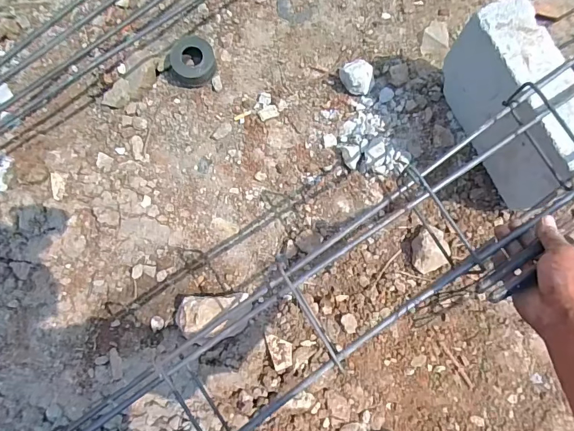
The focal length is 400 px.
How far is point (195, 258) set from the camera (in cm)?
76.0

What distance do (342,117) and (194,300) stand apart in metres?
0.433

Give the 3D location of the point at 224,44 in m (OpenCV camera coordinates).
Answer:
(-0.123, -0.339, 0.799)

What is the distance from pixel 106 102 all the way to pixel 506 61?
2.304ft

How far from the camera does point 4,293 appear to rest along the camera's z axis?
0.740m

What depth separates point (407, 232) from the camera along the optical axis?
0.730 meters

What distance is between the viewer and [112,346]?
0.734m

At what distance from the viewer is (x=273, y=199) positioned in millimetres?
763

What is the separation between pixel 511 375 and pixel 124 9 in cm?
100.0

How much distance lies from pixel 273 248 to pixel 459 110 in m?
0.414

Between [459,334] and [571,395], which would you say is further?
[459,334]

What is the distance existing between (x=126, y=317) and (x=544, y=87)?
2.514 ft

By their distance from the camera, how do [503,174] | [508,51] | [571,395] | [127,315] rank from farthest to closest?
[127,315] → [503,174] → [508,51] → [571,395]

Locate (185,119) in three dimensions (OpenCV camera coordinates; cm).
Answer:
(-19.8, -18.7, 78.8)

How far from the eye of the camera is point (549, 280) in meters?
0.367

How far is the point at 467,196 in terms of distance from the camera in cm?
72.3

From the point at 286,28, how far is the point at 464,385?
2.403 ft

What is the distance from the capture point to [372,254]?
73.3 centimetres

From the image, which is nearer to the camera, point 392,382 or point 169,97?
point 392,382

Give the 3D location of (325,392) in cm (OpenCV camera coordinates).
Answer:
(6.6, 30.4, 68.9)

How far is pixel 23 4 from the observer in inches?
32.34

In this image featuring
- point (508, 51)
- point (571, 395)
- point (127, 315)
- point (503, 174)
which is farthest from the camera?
point (127, 315)

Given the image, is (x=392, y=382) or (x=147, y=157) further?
(x=147, y=157)
